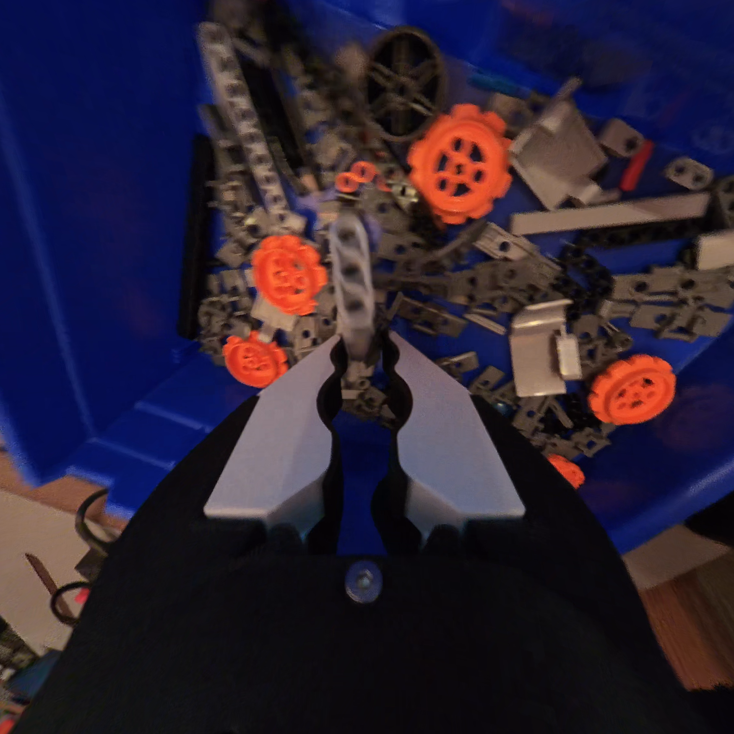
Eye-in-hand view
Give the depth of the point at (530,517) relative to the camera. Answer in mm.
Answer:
~62 mm
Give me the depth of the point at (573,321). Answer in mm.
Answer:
~151 mm
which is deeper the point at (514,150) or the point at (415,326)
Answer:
the point at (415,326)
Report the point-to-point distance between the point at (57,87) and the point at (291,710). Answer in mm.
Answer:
~154 mm
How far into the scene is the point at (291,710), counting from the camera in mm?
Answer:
~38 mm
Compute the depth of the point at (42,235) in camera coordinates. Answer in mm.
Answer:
~99 mm
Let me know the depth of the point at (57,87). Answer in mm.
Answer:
~88 mm
